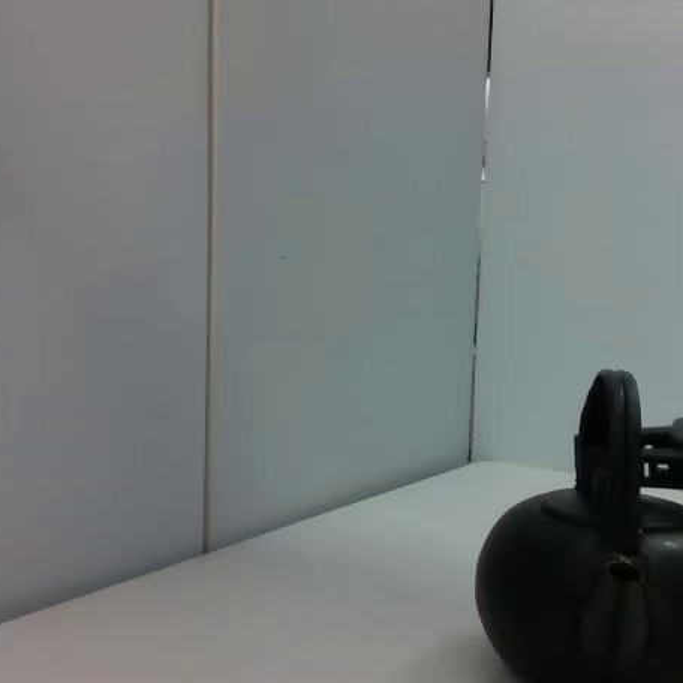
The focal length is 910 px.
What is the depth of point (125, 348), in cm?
57.4
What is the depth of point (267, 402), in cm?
69.2
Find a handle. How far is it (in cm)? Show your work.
Position in the image: (610, 420)
Edge pixels: (608, 370), (608, 545)
Size in the image = 545 − 370 = 175 px
Physical size ≈ 8.2 cm
Distance from the camera = focal length × physical size ÷ size in the image = 910 × 8.2 ÷ 175 = 42.6 cm
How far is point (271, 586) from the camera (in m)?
0.59
